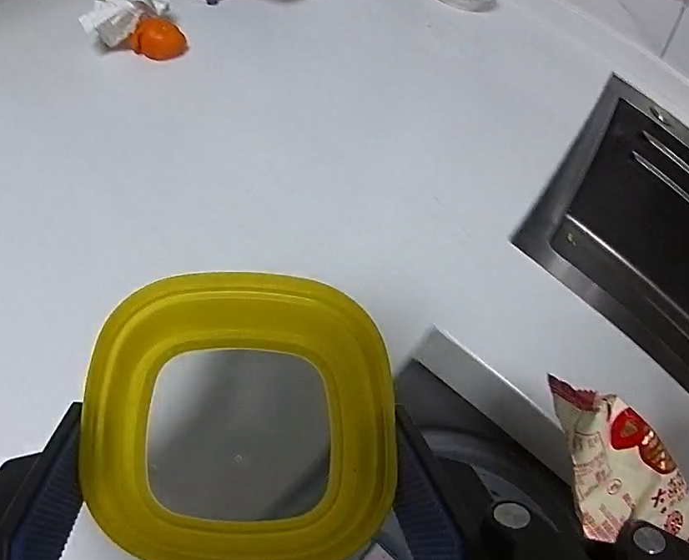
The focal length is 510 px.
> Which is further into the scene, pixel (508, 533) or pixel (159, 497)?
pixel (159, 497)
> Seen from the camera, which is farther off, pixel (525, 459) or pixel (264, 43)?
pixel (264, 43)
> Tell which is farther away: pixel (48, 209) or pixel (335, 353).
pixel (48, 209)
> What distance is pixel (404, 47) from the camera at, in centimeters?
46.8
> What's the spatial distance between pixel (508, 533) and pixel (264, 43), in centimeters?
44.4
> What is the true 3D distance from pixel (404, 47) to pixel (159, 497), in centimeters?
44.6
